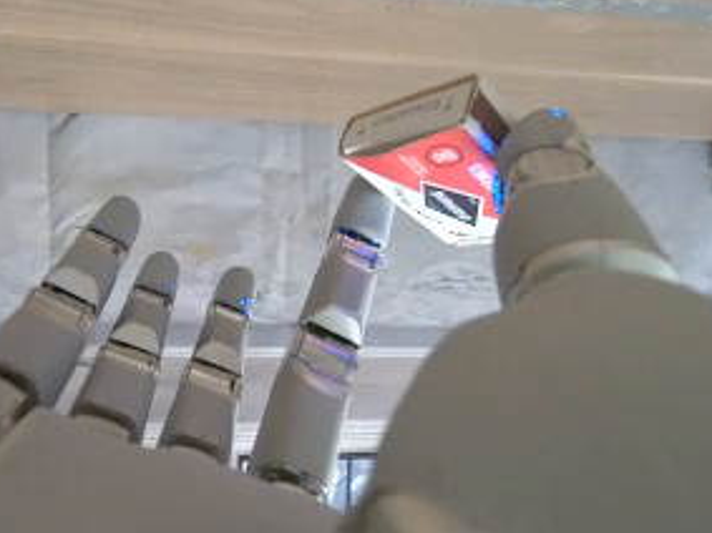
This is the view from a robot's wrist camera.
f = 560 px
<question>between the spot at (305, 16) and the spot at (56, 124) which is further from camera
Options: the spot at (305, 16) | the spot at (56, 124)</question>
<answer>the spot at (56, 124)</answer>
<question>Is the spot at (340, 290) nearer to the point the photo was taken from than the spot at (363, 64)?
Options: Yes | No</question>
<answer>Yes</answer>
<question>What is the depth value of the spot at (182, 255)?
Options: 9.8 inches | 19.8 inches</question>
<answer>19.8 inches</answer>
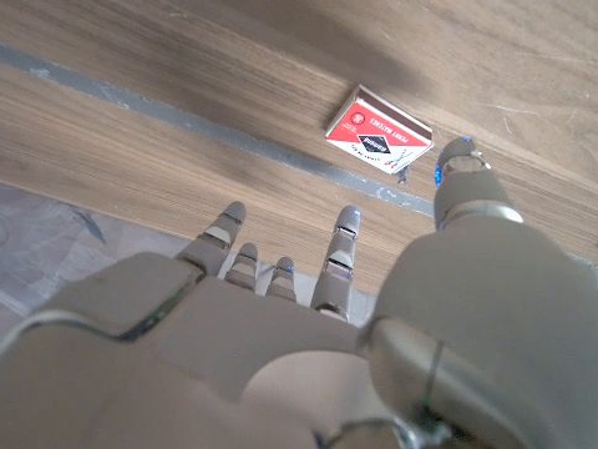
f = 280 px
<question>between the spot at (470, 121) and the spot at (254, 170) which is further from camera
Options: the spot at (254, 170) | the spot at (470, 121)</question>
<answer>the spot at (254, 170)</answer>
<question>Is the spot at (594, 166) nearer to the point the photo was taken from than the spot at (24, 211)?
Options: Yes | No</question>
<answer>Yes</answer>
<question>What is the depth value of the spot at (366, 114)?
Options: 3.3 inches | 21.5 inches | 11.6 inches | 6.2 inches</question>
<answer>6.2 inches</answer>
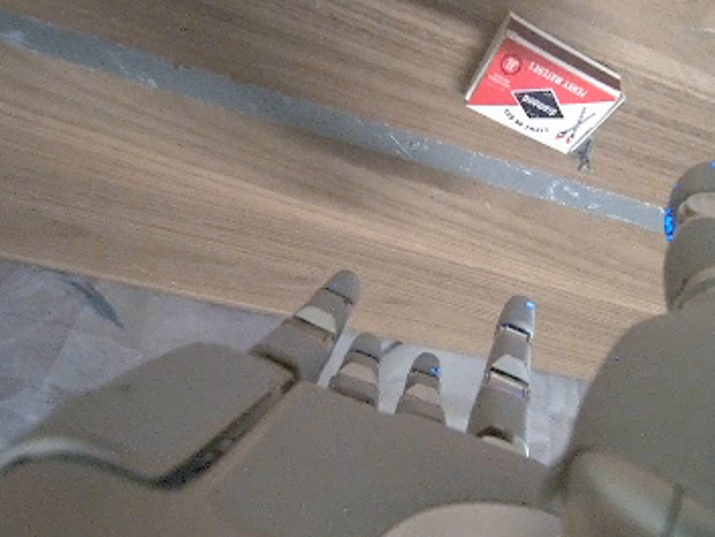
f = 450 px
<question>between the spot at (363, 304) and the spot at (201, 51) which is further from camera
Options: the spot at (363, 304) | the spot at (201, 51)</question>
<answer>the spot at (363, 304)</answer>
<question>Is the spot at (319, 73) nearer to the point the photo was taken from than the spot at (136, 100)?
Options: Yes | No</question>
<answer>Yes</answer>
<question>What is the depth value of the spot at (177, 207)?
Options: 52.6 inches | 6.6 inches | 13.1 inches | 26.3 inches</question>
<answer>13.1 inches</answer>
